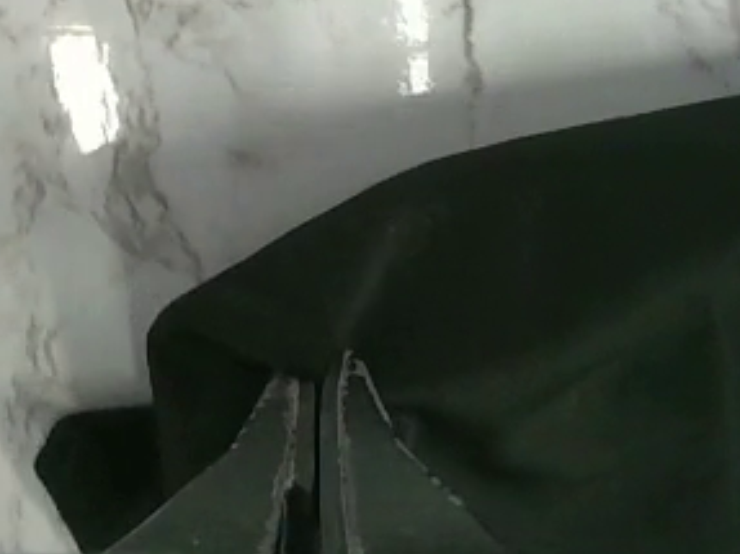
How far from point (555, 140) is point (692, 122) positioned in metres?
0.033

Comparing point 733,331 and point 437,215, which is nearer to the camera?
point 437,215

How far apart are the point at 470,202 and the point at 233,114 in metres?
0.046

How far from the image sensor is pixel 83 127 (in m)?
0.164

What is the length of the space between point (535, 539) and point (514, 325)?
0.062 meters

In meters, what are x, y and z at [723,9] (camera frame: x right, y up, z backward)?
(0.082, 0.062, -0.236)

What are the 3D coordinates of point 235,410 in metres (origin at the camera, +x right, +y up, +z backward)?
(-0.022, -0.022, -0.163)

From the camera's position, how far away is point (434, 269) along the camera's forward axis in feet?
0.591

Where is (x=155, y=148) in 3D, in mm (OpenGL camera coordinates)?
(-37, 22, -172)

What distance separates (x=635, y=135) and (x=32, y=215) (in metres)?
0.118

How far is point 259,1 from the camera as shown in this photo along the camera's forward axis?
173mm

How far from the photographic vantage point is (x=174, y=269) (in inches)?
7.17

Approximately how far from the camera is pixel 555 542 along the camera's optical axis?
0.225m

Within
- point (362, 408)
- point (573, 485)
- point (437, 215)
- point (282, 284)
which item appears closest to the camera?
point (362, 408)

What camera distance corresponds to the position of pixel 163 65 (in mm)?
168

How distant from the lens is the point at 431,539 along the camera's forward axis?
8.3cm

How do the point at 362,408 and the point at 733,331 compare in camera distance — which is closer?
the point at 362,408

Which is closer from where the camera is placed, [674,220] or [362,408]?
[362,408]

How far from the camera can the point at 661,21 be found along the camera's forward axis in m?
0.226

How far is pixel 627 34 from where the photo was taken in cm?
22.2

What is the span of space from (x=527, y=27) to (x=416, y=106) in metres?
0.030

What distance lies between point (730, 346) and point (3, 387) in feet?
0.532

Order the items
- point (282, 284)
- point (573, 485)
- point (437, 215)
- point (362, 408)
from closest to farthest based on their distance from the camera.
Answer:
point (362, 408)
point (282, 284)
point (437, 215)
point (573, 485)
